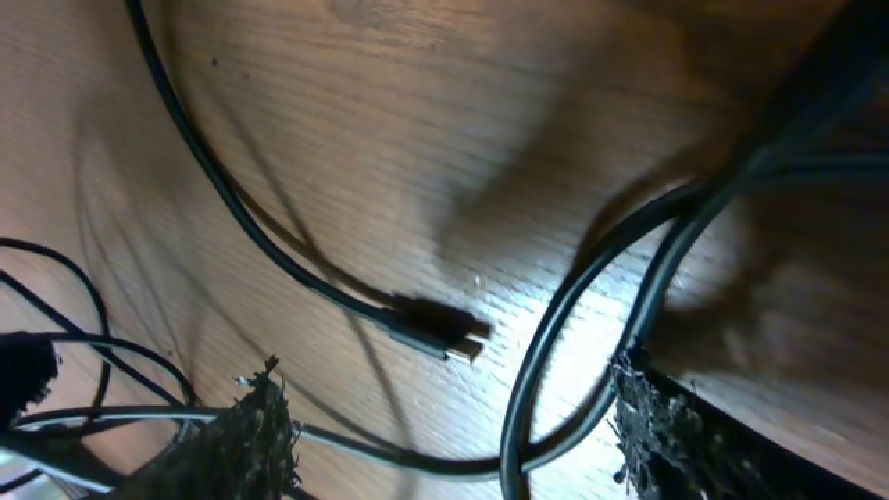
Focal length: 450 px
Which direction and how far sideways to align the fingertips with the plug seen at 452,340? right: 3 millimetres
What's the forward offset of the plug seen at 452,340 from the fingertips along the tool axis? 32 millimetres
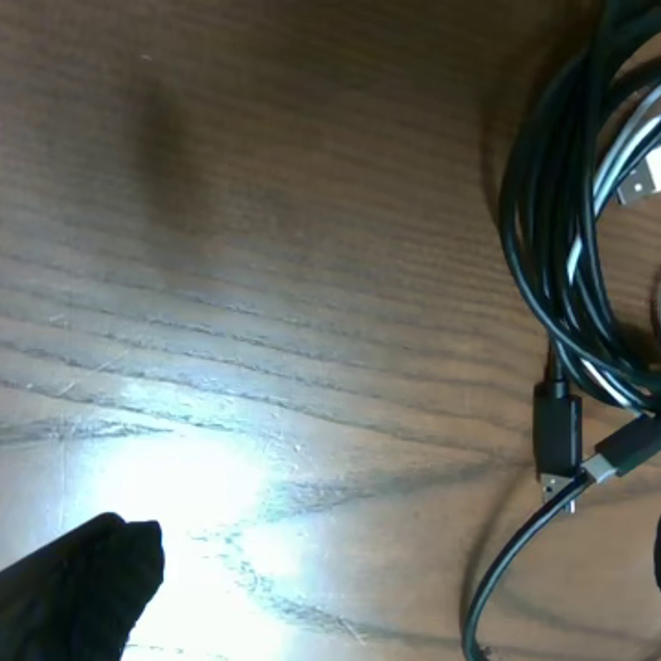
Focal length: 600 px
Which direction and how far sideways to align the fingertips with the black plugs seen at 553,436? right: 50 millimetres
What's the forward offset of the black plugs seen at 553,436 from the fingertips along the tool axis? 94 millimetres
